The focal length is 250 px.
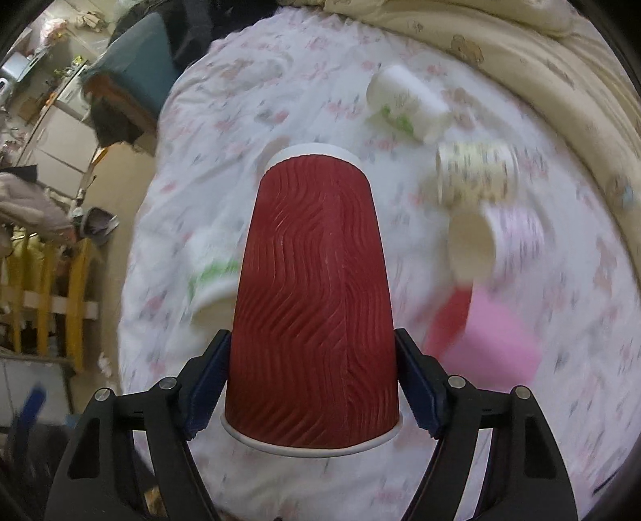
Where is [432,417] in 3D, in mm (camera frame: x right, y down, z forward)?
(36, 49, 62)

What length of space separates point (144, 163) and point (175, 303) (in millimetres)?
1392

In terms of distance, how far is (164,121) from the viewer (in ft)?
1.13

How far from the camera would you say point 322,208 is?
0.342 ft

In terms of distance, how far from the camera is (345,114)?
0.27 meters

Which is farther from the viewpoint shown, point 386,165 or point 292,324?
point 386,165

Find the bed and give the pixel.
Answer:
[322,485]

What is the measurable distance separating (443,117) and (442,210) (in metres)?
0.10

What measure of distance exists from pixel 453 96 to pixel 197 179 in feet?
1.15

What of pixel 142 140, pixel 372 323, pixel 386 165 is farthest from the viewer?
pixel 142 140

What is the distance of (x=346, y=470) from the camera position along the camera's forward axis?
170 mm

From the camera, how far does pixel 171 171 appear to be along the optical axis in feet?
0.95

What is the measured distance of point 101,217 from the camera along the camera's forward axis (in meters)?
1.02

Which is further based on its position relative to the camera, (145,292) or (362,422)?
(145,292)

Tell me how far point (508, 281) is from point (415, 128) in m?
0.18

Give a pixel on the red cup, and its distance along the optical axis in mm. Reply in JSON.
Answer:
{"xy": [312, 306], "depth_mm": 86}

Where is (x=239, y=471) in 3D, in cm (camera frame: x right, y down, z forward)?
(-8.4, 22.4, 18.4)

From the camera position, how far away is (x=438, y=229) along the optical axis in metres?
0.21

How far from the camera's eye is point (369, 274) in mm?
102
